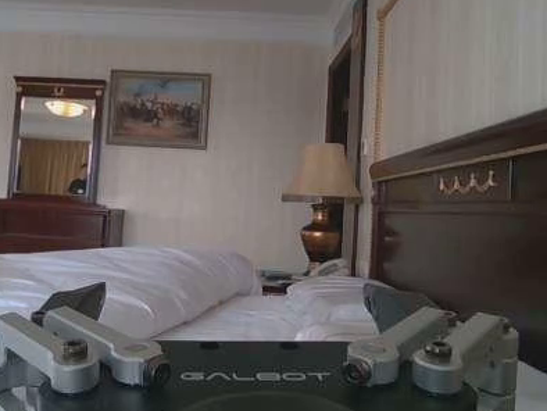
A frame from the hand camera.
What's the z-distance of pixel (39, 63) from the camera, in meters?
About 4.081 meters
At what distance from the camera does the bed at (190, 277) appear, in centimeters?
About 170.0 centimeters
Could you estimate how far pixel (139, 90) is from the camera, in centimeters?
About 413.5 centimeters
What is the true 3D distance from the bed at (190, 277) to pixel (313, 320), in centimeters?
About 39.3 centimeters
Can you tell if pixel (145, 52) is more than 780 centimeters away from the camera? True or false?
False
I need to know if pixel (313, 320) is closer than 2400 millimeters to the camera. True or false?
True
